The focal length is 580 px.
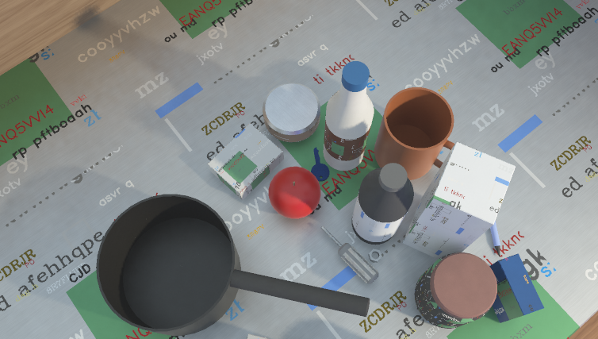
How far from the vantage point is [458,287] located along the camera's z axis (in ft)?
2.24

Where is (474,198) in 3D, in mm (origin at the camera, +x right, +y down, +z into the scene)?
(186, 30, 614)

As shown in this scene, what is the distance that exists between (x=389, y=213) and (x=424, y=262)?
0.523 ft

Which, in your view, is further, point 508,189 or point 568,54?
point 568,54

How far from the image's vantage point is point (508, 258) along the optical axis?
0.71m

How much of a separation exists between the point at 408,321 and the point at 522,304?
0.15 meters

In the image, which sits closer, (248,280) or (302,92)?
(248,280)

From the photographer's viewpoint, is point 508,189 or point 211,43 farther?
point 211,43

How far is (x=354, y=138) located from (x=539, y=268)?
0.32m

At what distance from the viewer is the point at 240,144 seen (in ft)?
2.73

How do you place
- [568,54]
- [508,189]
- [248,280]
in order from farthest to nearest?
1. [568,54]
2. [508,189]
3. [248,280]

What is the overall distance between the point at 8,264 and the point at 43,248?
0.166 ft

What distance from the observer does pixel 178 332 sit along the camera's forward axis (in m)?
0.71

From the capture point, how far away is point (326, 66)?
91.0 cm

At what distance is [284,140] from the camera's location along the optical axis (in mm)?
857

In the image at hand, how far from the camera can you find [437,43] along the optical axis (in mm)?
922

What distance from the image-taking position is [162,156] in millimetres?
861

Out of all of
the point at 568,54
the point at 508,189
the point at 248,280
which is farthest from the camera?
the point at 568,54

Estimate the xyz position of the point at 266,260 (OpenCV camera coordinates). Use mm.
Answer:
(-45, 126, 804)

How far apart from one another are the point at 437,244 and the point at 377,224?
9.4 cm

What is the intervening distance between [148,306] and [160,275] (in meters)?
0.04

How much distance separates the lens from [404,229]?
818 mm

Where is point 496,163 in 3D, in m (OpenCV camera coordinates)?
(0.213, -0.007, 0.628)
